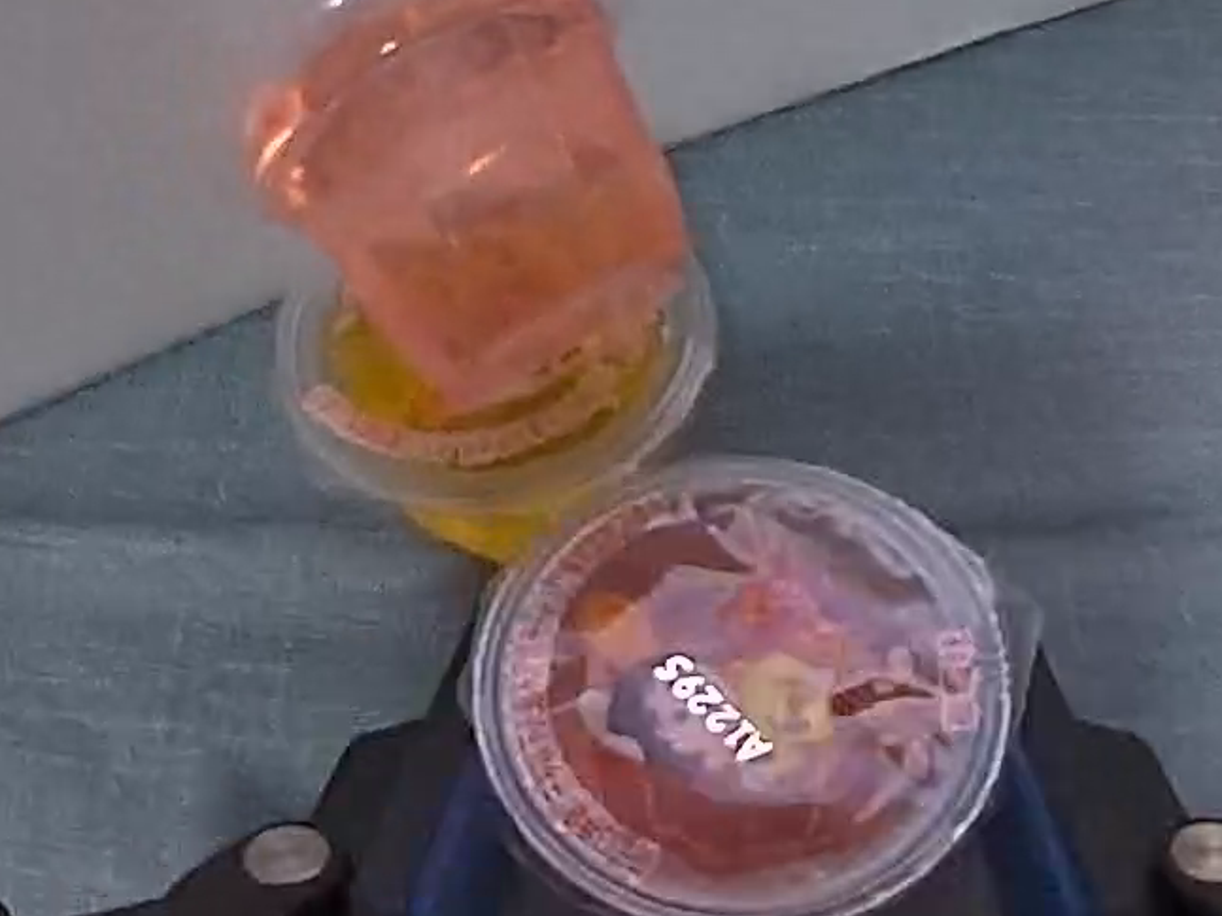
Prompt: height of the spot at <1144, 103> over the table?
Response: 0 mm

